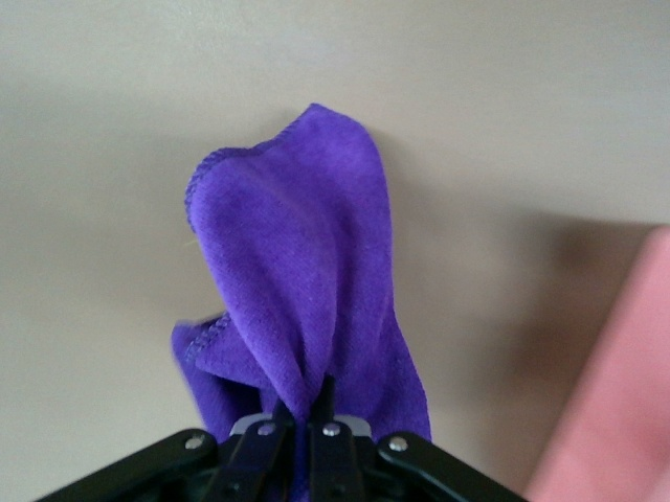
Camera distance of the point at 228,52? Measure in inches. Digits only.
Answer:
9.4
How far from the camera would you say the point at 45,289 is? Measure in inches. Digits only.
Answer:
12.1
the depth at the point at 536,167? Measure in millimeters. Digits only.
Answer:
247
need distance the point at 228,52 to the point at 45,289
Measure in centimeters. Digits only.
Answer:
22.8
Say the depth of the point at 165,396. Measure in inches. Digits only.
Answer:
13.2
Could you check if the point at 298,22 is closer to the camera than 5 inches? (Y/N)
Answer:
N
